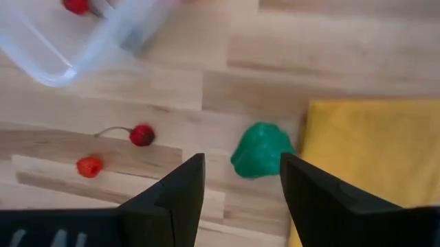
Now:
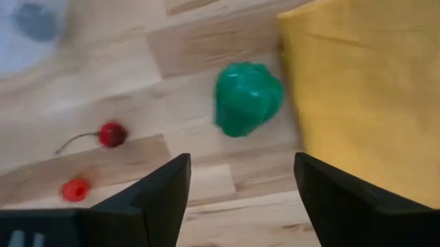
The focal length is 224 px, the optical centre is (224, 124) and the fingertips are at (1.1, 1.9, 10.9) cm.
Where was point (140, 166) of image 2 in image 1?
[153, 167]
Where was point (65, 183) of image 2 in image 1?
[84, 158]
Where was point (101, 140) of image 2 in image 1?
[131, 136]
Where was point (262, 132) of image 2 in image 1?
[263, 179]
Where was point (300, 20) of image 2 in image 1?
[325, 113]
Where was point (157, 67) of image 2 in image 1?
[201, 99]
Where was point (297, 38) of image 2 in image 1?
[318, 124]
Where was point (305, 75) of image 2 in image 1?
[315, 150]
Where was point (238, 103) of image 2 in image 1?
[258, 156]
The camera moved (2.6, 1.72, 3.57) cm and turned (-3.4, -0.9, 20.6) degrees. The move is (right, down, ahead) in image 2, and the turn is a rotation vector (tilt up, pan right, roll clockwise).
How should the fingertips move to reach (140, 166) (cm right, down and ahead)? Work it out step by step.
Same point in image 1: (153, 167)
Lens distortion: small
Corrected for the turn = (153, 167) rotated by (3.4, 0.9, -20.6) degrees = (175, 175)
Shift in x = 175 - 140 = 35 px
Pixels from centre = 175 - 224 = -49 px
Depth = (focal length · move right - pixels from centre · move ahead) / shift = (224 · 2.6 - (-49) · 3.57) / 35 = (582.4 - (-174.93)) / 35 = 757.33 / 35 = 21.6 cm
Right of the camera = (x - centre x) · depth / focal length = (140 - 224) · 21.6 / 224 = -8.1 cm
Down from the camera = (y - centre y) · depth / focal length = (166 - 124) · 21.6 / 224 = 4.0 cm
From the fingertips = (right, down, depth) - fingertips = (-8.1, 4.0, 21.6) - (1.1, 1.9, 10.9) = (-9.2, 2.1, 10.7) cm
Between the fingers? no
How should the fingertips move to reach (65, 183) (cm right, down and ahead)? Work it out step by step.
Same point in image 1: (84, 158)
Lens distortion: small
Corrected for the turn = (84, 158) rotated by (3.4, 0.9, -20.6) degrees = (109, 190)
Shift in x = 109 - 65 = 44 px
Pixels from centre = 109 - 224 = -115 px
Depth = (focal length · move right - pixels from centre · move ahead) / shift = (224 · 2.6 - (-115) · 3.57) / 44 = (582.4 - (-410.55)) / 44 = 992.95 / 44 = 22.6 cm
Right of the camera ≈ -16.2 cm
Down from the camera ≈ 6.1 cm
From the fingertips = (right, down, depth) - fingertips = (-16.2, 6.1, 22.6) - (1.1, 1.9, 10.9) = (-17.3, 4.2, 11.7) cm
Between the fingers? no
